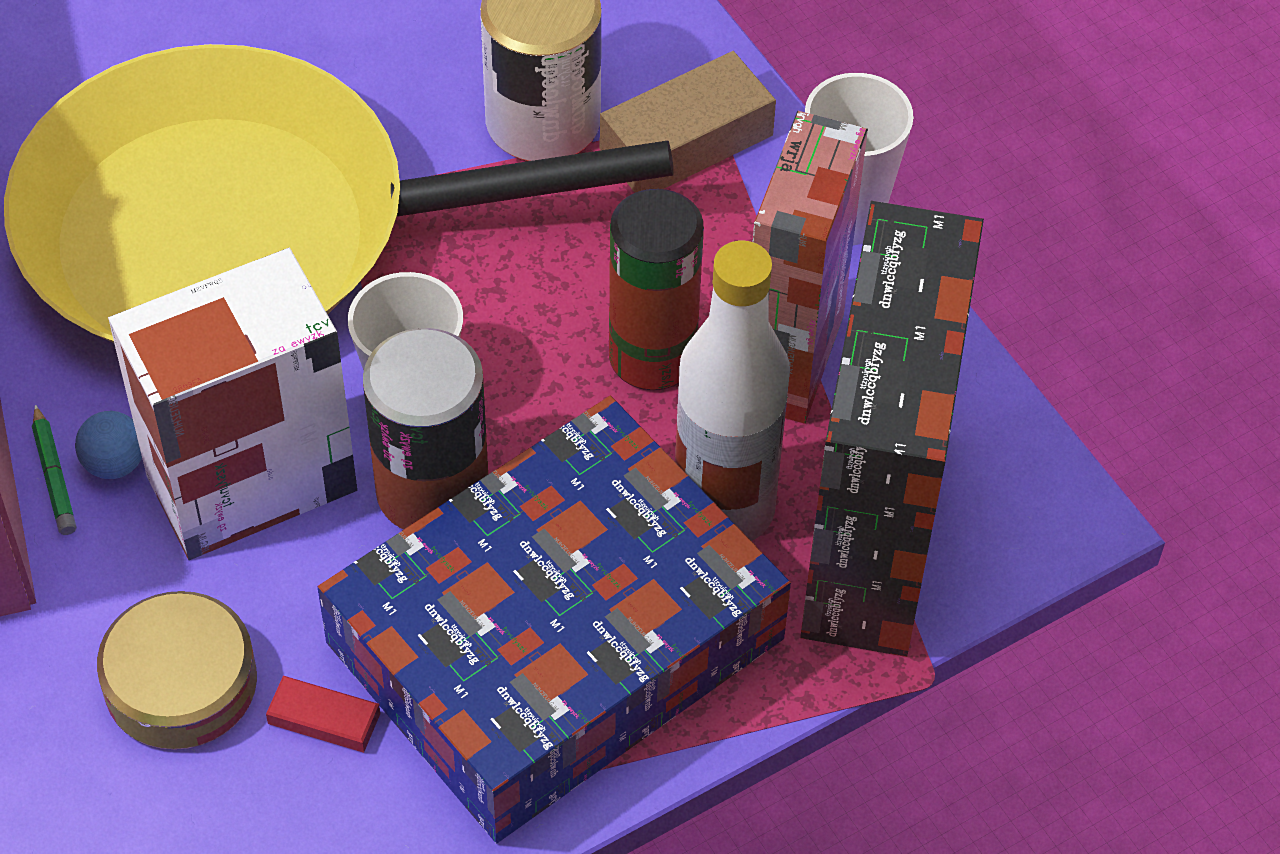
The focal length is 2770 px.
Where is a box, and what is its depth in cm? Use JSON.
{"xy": [890, 427], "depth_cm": 140.5}
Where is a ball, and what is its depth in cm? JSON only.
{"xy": [108, 445], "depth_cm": 159.2}
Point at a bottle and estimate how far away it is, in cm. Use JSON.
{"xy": [735, 393], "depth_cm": 147.9}
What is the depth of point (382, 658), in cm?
148.3
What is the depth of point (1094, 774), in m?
2.484
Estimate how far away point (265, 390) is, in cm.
149.8
